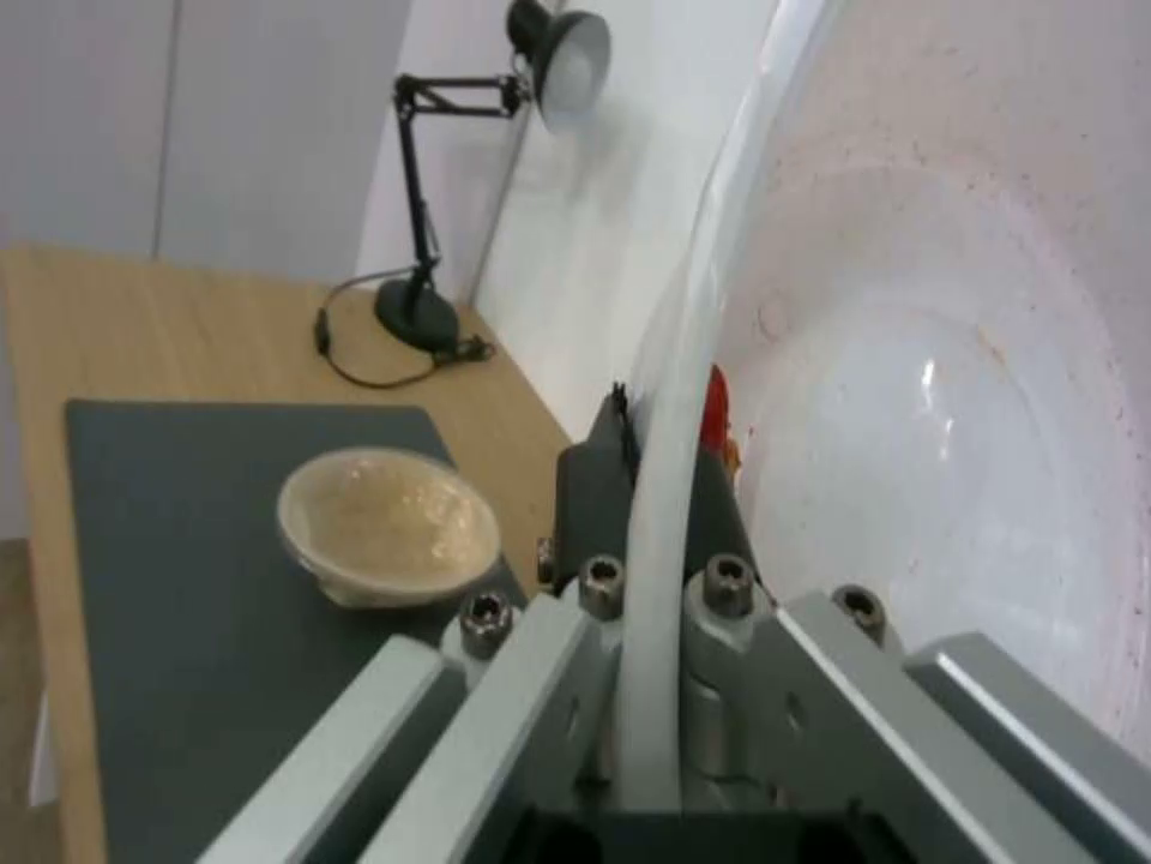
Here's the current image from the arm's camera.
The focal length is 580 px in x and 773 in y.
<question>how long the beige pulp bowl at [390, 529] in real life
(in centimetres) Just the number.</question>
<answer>21.3</answer>
